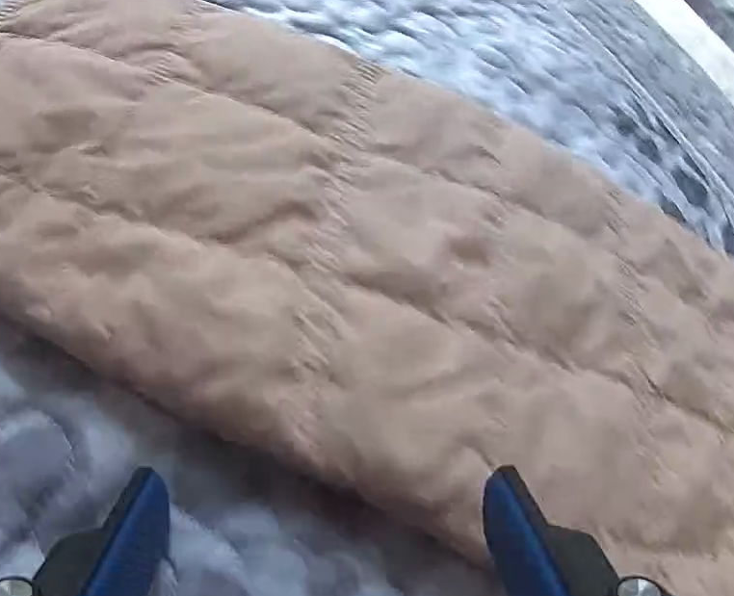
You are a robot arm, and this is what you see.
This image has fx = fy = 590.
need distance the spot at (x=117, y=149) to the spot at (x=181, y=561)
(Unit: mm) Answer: 96 millimeters
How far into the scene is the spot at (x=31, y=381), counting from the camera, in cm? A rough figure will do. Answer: 11 centimeters
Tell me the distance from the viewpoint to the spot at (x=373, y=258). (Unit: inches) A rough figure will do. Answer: 6 inches
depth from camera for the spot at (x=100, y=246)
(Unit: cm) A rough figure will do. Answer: 12 centimeters
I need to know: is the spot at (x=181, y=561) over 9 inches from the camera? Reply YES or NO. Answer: NO
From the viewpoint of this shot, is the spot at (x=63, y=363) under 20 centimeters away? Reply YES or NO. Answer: YES
